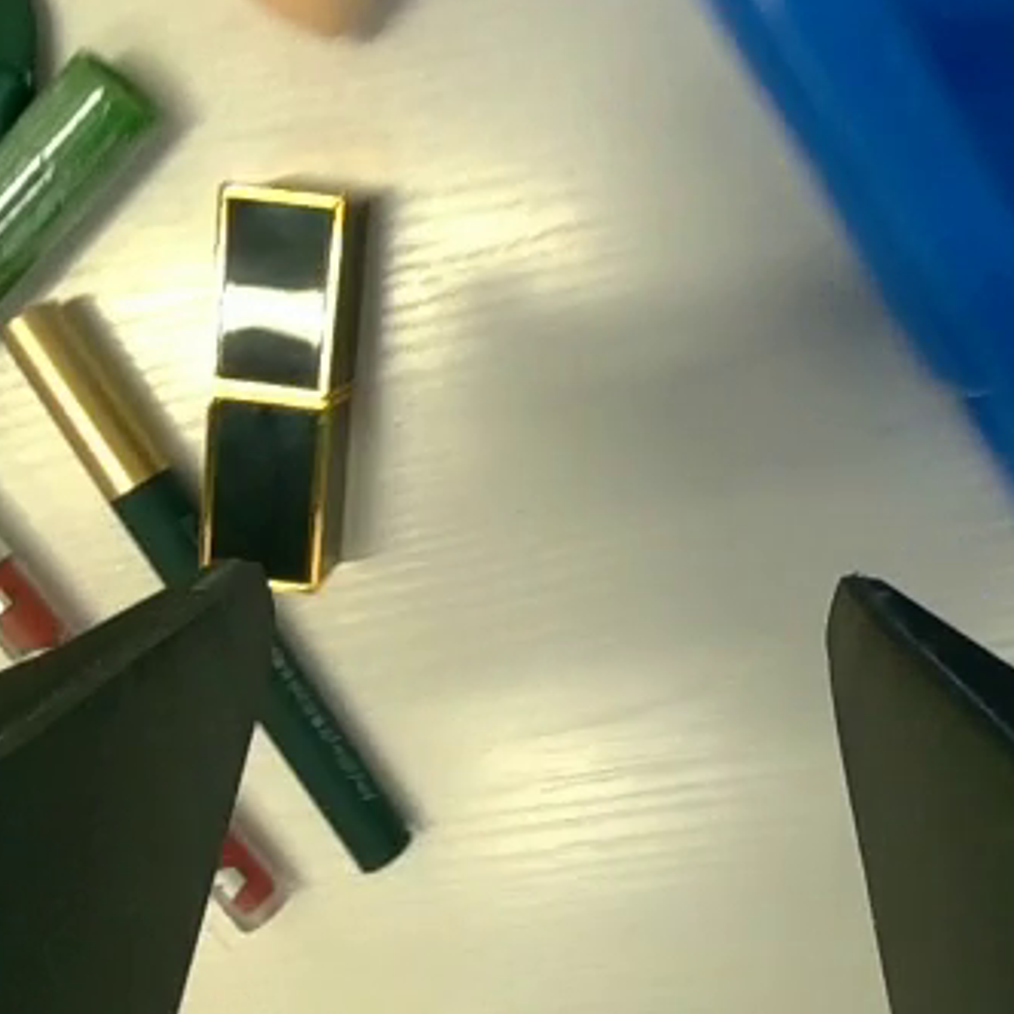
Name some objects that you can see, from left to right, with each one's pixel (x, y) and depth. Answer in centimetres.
- dark green makeup pencil: [59, 358]; 22.9 cm
- red lip gloss tube: [248, 890]; 25.1 cm
- black gold lipstick tube: [291, 258]; 21.1 cm
- green cylindrical tube: [294, 713]; 24.0 cm

